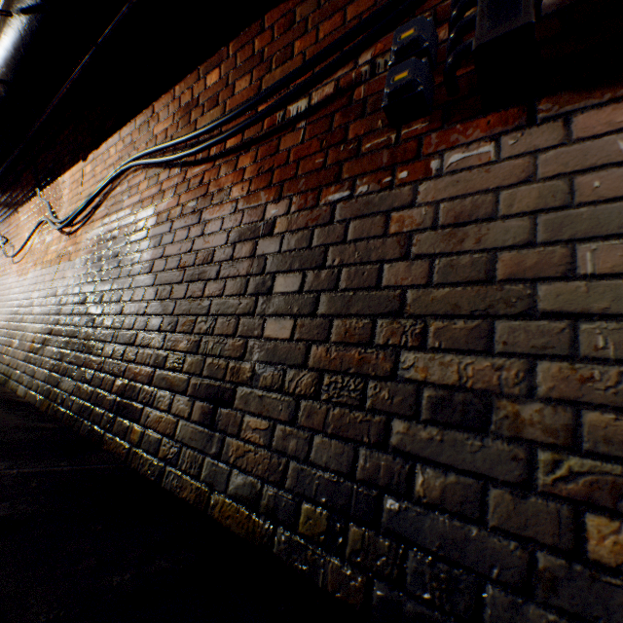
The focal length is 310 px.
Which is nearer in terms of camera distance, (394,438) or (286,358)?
(394,438)

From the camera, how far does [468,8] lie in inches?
38.1

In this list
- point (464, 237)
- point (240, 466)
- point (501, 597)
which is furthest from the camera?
point (240, 466)

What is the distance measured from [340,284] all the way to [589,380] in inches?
27.0

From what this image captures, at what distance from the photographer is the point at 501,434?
0.69 m

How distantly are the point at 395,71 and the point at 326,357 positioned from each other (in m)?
0.98

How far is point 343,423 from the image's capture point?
914mm

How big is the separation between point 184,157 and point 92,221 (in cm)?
167

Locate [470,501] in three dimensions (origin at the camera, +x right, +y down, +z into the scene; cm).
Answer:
(35, 42, 69)

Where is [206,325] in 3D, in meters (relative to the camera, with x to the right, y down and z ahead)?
(-0.49, 0.07, 1.46)

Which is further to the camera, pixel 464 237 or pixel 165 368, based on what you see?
pixel 165 368

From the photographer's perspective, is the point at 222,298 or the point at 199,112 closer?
the point at 222,298

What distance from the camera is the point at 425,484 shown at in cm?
75

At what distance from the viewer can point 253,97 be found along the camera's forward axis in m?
1.64

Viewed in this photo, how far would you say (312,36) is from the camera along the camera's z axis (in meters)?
1.56

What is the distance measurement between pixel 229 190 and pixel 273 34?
3.01ft

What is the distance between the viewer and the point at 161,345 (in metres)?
1.63

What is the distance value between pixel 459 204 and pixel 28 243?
19.1 ft

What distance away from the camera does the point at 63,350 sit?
2.43 metres

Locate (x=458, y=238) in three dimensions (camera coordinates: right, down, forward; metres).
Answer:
(0.42, -0.21, 0.89)

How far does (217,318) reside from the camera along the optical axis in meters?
1.42

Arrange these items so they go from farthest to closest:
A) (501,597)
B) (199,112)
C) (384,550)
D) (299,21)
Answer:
(199,112) → (299,21) → (384,550) → (501,597)

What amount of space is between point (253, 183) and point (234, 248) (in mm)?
361
